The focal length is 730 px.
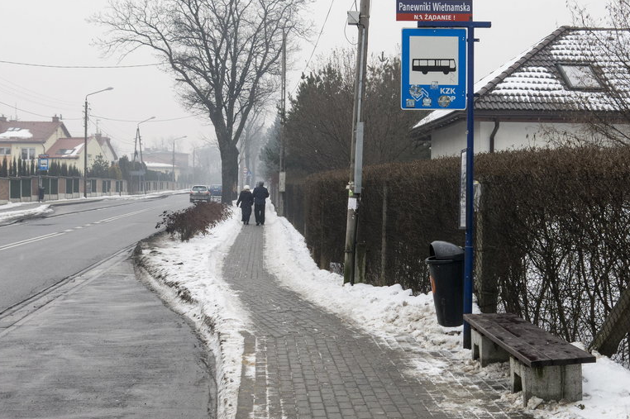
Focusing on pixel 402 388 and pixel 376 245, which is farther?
pixel 376 245

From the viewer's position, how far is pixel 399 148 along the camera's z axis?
25.6 meters

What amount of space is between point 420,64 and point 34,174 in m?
57.5

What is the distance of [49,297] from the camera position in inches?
460

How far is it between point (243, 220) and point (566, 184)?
2467cm

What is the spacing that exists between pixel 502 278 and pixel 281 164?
28125 mm

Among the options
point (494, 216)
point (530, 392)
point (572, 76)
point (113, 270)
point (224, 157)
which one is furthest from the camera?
point (224, 157)

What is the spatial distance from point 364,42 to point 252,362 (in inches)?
250

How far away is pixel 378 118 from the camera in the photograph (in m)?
24.2

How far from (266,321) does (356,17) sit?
5276 millimetres

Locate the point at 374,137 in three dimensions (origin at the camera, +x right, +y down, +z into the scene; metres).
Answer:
(1.95, -2.34, 23.82)

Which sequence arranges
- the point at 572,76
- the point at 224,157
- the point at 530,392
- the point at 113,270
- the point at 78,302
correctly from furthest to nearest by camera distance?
the point at 224,157
the point at 572,76
the point at 113,270
the point at 78,302
the point at 530,392

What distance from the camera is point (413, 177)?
365 inches

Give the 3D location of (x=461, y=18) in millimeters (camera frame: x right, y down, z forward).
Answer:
(1459, -1899, 7275)

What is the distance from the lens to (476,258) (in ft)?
25.2

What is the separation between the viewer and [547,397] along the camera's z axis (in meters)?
5.19

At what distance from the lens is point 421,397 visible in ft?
18.6

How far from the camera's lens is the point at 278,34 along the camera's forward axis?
4578cm

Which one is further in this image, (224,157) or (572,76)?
(224,157)

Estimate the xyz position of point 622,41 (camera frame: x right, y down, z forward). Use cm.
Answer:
(595, -325, 1420)

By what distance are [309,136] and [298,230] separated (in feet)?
15.4

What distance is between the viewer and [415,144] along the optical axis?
2766 centimetres

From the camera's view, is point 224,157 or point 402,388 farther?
point 224,157
